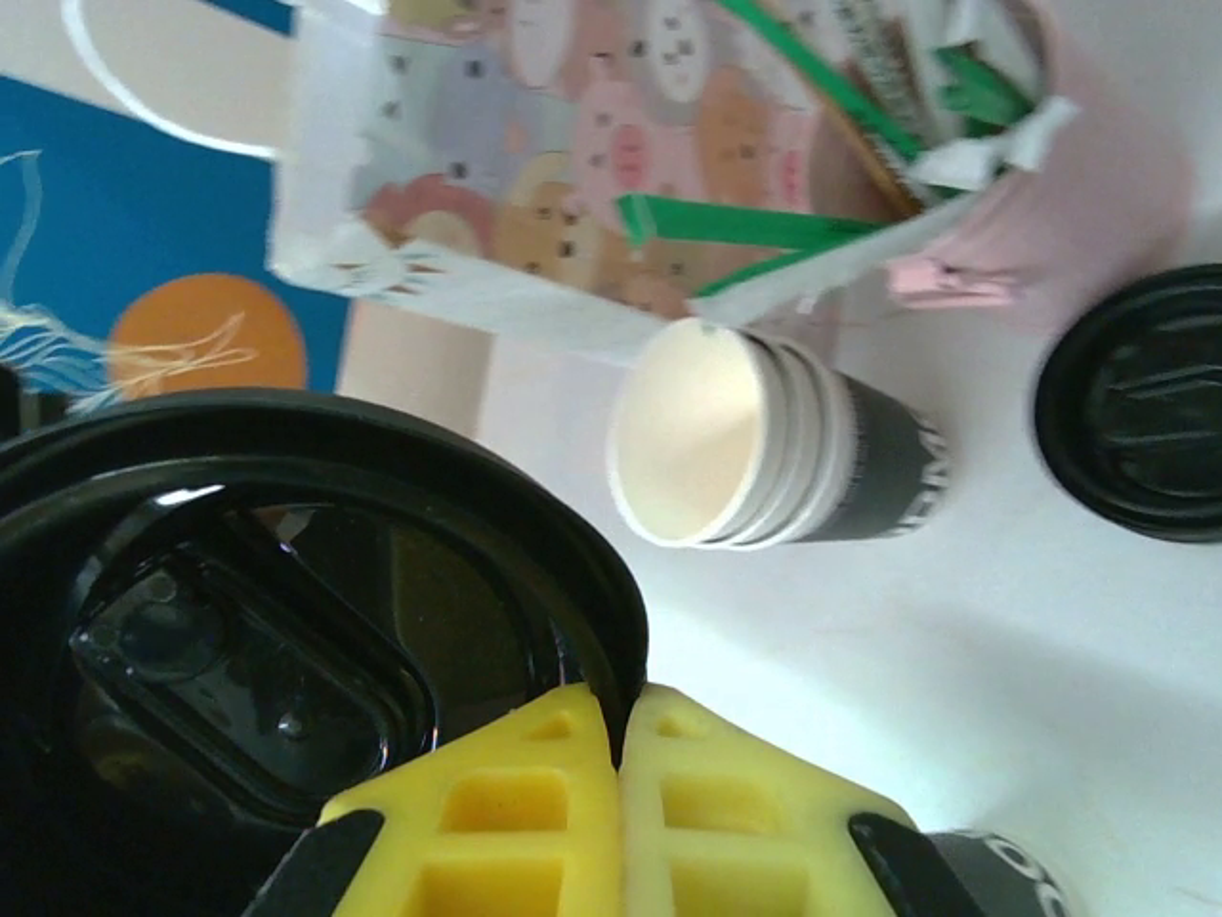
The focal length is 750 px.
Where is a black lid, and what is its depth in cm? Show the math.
Location: (1131, 383)
Edges: (1128, 289), (1128, 526)
Apparent span = 526 - 289 = 237 px
Physical span ≈ 8.3 cm
Distance = focal length × physical span / apparent span = 750 × 8.3 / 237 = 26.3 cm
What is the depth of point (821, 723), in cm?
38.6
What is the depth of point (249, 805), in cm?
9.4
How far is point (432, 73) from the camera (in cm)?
25.8
